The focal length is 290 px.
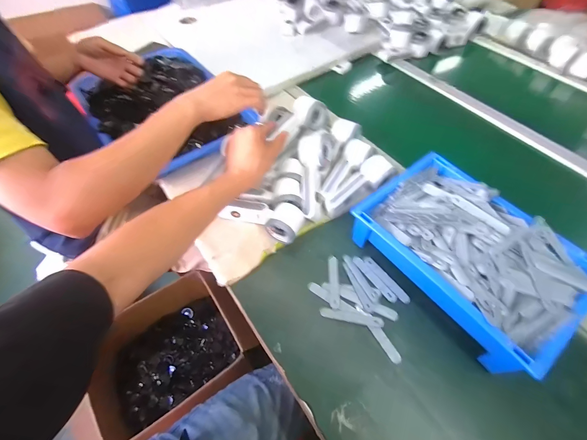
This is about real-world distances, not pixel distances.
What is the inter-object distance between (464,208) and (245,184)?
35.0 cm

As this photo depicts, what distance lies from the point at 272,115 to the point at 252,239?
0.269 m

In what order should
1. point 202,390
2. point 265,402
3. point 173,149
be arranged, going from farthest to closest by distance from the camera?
point 202,390 → point 265,402 → point 173,149

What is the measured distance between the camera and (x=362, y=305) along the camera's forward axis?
1.498 ft

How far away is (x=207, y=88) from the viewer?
0.474 m

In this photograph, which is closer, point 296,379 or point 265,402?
point 296,379

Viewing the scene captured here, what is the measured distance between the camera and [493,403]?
398 mm

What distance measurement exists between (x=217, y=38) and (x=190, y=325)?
1020 millimetres

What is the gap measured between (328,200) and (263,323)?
24.3 cm

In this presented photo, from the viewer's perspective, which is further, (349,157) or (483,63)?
(483,63)

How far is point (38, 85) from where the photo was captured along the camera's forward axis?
526 mm

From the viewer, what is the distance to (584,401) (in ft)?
1.273

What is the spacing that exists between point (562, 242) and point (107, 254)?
0.613m

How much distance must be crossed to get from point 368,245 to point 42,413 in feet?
1.508

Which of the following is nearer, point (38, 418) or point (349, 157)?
point (38, 418)

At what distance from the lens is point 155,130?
420mm

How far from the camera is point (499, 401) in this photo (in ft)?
1.310

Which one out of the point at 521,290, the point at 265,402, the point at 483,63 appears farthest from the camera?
the point at 483,63

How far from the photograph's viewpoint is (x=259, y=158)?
471 millimetres

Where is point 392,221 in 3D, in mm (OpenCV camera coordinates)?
(157, 2, 457)

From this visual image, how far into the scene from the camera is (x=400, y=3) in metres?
0.945

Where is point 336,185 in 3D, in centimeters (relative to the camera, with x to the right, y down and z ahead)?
(8.3, -6.7, 55.6)

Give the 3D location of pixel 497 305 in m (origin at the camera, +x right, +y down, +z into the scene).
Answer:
(0.268, 0.112, 0.376)
